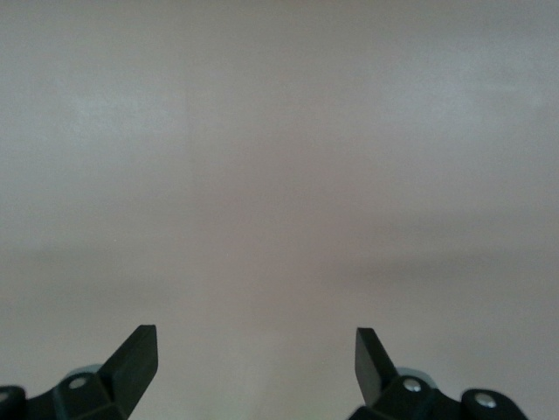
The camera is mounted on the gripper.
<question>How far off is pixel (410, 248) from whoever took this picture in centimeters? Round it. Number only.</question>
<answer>58</answer>
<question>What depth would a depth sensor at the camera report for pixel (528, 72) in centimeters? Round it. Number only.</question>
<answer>53</answer>
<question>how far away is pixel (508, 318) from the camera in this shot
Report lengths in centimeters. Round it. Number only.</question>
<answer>61</answer>
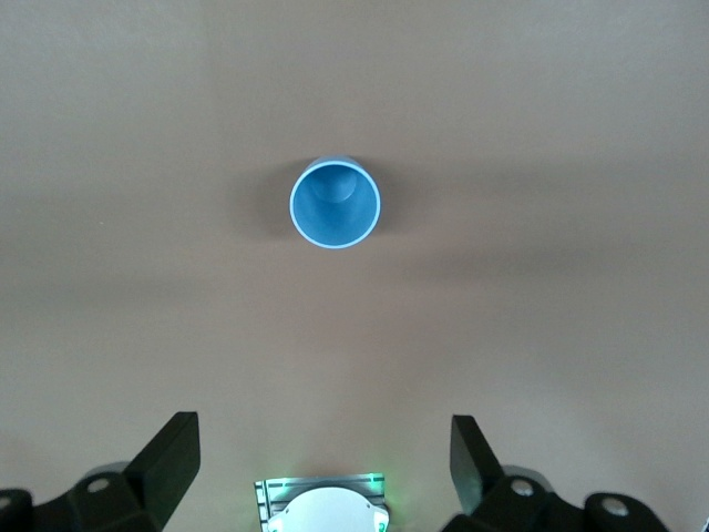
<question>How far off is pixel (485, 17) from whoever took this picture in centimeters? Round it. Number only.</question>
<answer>41</answer>
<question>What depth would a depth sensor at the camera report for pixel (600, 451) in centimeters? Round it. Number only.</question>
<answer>66</answer>
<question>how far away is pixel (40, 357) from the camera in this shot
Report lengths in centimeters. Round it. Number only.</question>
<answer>53</answer>
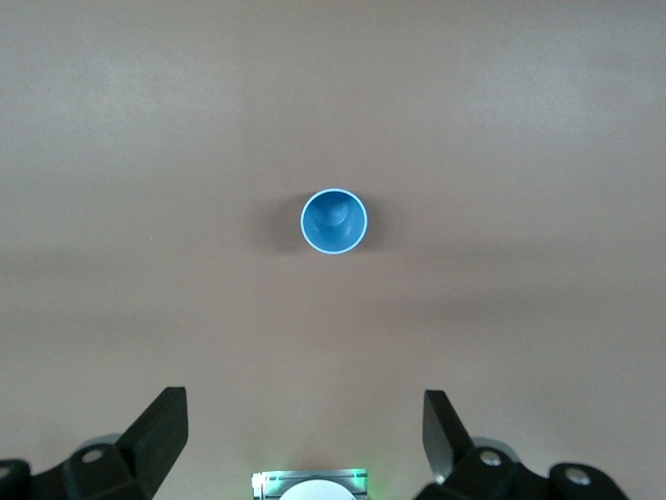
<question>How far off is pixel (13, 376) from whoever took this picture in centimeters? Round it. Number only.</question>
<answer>62</answer>
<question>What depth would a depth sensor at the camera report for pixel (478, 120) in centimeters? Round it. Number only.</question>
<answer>56</answer>
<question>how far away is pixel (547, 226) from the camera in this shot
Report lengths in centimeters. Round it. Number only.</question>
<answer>60</answer>
